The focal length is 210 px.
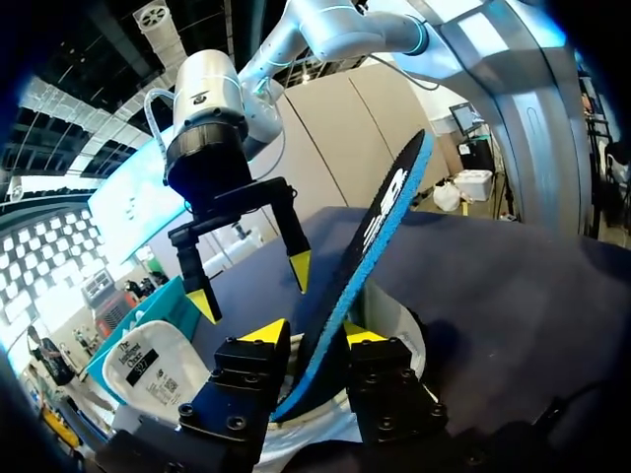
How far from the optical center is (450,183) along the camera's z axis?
1888 millimetres

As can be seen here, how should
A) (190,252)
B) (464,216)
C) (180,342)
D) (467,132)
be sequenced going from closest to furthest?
1. (180,342)
2. (190,252)
3. (464,216)
4. (467,132)

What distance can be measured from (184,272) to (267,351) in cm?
14.2

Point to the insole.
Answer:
[385,217]

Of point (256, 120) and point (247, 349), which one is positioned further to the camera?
point (256, 120)

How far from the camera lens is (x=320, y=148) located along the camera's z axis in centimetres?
201.9

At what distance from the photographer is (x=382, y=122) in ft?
6.762

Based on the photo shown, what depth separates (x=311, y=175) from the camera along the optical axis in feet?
6.818

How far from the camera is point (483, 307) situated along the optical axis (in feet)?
0.523

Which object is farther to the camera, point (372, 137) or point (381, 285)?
point (372, 137)

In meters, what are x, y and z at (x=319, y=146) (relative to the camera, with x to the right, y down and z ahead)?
(0.064, -0.988, 2.011)

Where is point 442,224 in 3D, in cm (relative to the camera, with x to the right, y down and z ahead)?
(24.7, -3.3, 34.6)

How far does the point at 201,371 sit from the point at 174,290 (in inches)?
19.26

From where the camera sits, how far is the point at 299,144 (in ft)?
6.460

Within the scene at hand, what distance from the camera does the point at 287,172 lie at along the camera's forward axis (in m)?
2.031

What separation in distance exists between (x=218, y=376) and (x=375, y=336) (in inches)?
2.83

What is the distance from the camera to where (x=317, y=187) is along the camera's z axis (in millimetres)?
2124

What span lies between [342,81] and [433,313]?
2.525 meters
